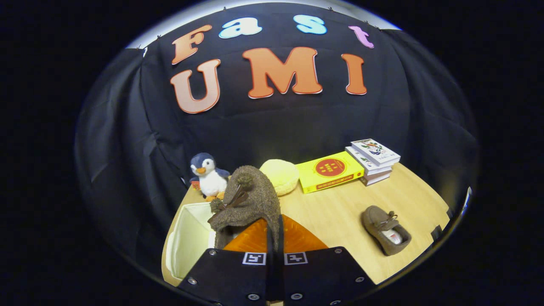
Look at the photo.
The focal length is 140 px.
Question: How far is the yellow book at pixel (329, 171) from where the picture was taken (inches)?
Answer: The yellow book at pixel (329, 171) appears at a camera distance of 21.2 inches.

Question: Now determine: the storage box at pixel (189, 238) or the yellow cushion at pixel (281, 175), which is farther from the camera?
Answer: Seen from the camera, of the storage box at pixel (189, 238) and the yellow cushion at pixel (281, 175) the further one is the yellow cushion.

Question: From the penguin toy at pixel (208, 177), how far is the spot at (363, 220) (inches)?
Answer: Measured point to point, the penguin toy at pixel (208, 177) and the spot at (363, 220) are 23.1 inches apart.

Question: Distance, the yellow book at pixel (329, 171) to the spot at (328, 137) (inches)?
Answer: The straight-line distance between the yellow book at pixel (329, 171) and the spot at (328, 137) is 11.4 inches.

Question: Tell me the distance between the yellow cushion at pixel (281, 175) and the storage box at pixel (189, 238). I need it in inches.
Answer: Taking depth into account, the yellow cushion at pixel (281, 175) and the storage box at pixel (189, 238) are 14.7 inches apart.

